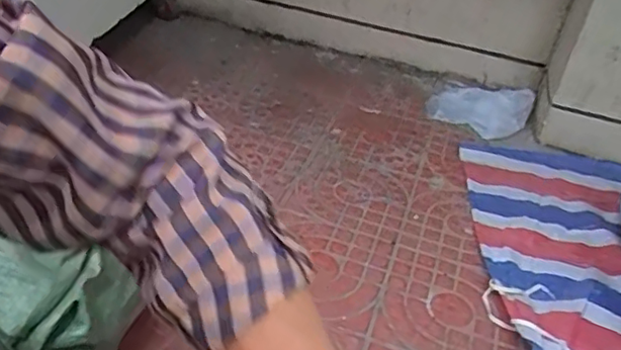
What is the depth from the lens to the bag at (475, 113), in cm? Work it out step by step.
Edges: (425, 107), (531, 110)
True span parallel to the image plane ≈ 28.9 cm
Span in the image = √((531 − 425)² + (110 − 107)²) = 106 px
Focal length ≈ 590 px
Distance from the camera = focal length × true span / span in the image = 590 × 28.9 / 106 = 160.9 cm
